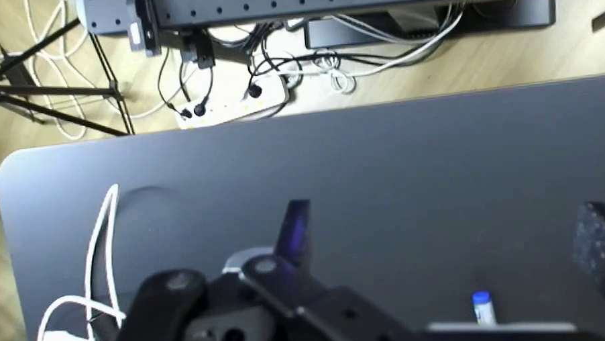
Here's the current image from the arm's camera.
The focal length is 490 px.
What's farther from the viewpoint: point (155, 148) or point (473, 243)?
I think point (155, 148).
